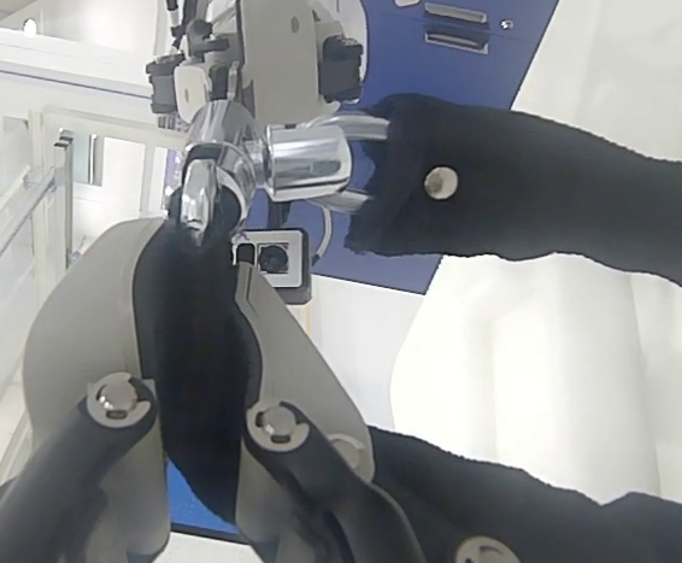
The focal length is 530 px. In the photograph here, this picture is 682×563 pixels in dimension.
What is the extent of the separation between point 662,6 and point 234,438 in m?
0.453

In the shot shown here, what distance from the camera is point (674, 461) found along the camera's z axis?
1.170 ft

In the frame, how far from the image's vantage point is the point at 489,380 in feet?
1.652

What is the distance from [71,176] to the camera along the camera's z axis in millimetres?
4868

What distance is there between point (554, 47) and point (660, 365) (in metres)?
0.314

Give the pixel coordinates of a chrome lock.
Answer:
[301,160]

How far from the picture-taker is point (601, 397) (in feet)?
1.258

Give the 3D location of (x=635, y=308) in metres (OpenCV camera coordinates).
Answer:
(0.174, 0.016, 0.403)

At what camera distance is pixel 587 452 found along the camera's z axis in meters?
0.379

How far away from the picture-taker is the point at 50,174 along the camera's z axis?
440.8 cm

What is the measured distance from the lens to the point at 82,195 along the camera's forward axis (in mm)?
5150

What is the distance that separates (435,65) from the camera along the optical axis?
3.599 feet

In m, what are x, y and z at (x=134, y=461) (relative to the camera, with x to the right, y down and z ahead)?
(-0.032, 0.028, 0.078)

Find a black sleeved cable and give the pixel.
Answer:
[659, 220]

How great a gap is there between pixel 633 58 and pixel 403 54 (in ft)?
2.272
